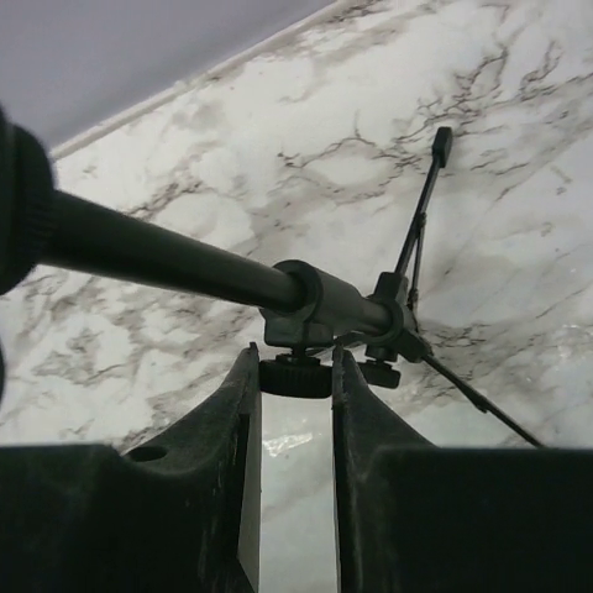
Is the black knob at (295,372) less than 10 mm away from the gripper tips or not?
no
